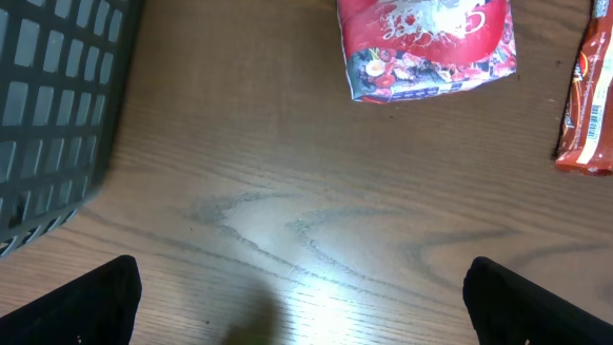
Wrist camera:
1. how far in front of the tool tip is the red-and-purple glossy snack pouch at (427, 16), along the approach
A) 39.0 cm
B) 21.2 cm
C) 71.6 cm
B)
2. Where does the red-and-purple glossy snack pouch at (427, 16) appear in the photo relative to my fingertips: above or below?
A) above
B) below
A)
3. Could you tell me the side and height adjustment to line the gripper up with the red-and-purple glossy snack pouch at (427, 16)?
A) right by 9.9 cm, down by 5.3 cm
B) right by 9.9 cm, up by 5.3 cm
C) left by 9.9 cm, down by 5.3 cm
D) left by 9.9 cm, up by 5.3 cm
B)
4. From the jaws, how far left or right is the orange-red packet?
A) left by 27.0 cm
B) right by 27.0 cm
B)
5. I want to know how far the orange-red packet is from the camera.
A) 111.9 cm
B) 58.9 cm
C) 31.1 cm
C)
